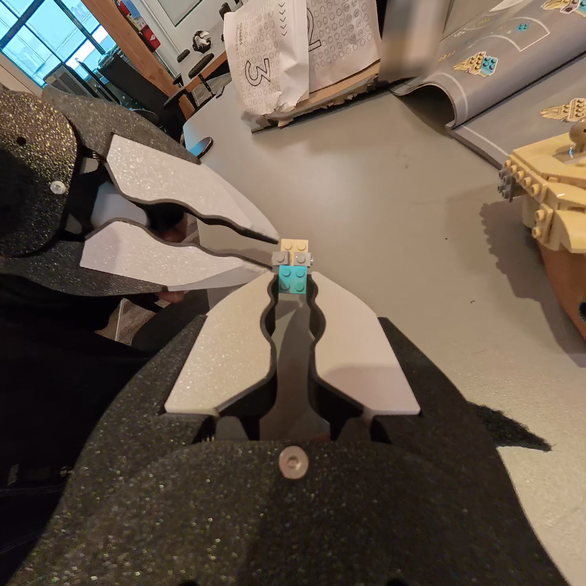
Input: Distance of the spot at pixel column 96, row 29 from the lens?
a: 1918.1 cm
b: 907.1 cm
c: 429.0 cm
Output: c
Input: How far back from the lens is the spot at pixel column 323, row 84?
a: 34.6 cm
b: 16.1 cm
c: 74.7 cm
d: 161.1 cm
Output: a
Input: I need to know which is nearer the camera, the spot at pixel column 226, row 346 or the spot at pixel column 24, row 28.
a: the spot at pixel column 226, row 346
b: the spot at pixel column 24, row 28
Output: a
Input: For this image, determine the depth of the spot at pixel column 466, row 191.
a: 8.9 cm
b: 12.4 cm
c: 17.4 cm
Output: c
Input: Could you figure out which of the spot at pixel column 526, row 208 and the spot at pixel column 84, row 393 is farther away?
a: the spot at pixel column 84, row 393
b: the spot at pixel column 526, row 208
Output: a
